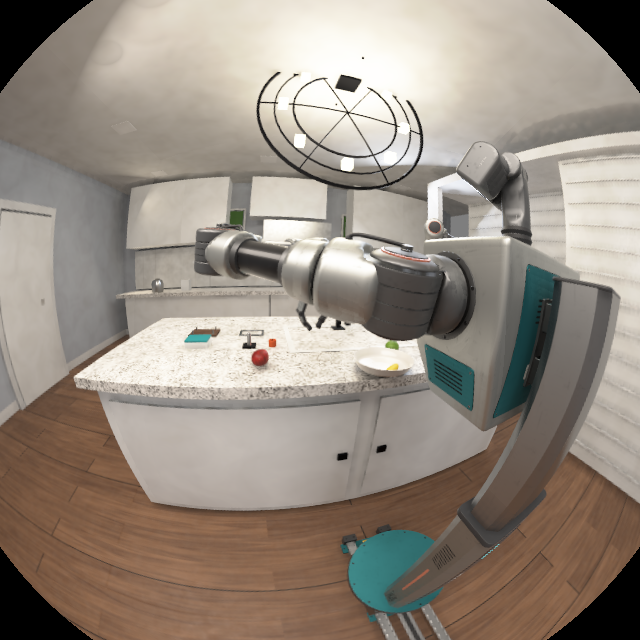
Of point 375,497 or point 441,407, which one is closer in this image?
point 441,407

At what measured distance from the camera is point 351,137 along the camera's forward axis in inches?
88.41

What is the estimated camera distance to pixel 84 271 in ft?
7.91

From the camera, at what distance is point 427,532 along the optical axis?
85.5cm

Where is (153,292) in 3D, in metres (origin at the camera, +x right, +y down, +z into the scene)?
(-2.843, -0.470, 3.327)

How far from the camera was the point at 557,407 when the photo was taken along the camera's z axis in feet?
0.58

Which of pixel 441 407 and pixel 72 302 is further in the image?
pixel 72 302

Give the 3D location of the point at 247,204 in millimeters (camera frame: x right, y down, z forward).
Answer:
(-1393, -2220, 4029)

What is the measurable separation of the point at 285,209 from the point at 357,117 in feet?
6.88

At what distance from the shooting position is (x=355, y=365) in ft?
3.30

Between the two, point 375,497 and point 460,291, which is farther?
point 375,497

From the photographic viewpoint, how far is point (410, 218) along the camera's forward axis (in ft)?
13.64

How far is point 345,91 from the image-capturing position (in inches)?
54.32

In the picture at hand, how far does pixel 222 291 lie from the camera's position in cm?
353.9

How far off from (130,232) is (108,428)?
3388 mm

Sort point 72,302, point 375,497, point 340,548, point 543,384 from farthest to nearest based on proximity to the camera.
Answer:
point 72,302
point 375,497
point 340,548
point 543,384

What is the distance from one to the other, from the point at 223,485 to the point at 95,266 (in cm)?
422.8

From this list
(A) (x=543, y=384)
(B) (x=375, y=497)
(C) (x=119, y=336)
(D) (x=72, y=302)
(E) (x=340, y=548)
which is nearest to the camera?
(A) (x=543, y=384)

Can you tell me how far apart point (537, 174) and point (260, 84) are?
114.57 inches

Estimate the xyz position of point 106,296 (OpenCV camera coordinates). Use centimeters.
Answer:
(-398.0, -43.8, 312.3)

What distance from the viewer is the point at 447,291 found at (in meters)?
0.26

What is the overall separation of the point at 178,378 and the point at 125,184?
14.934 ft

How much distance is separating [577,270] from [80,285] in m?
6.11
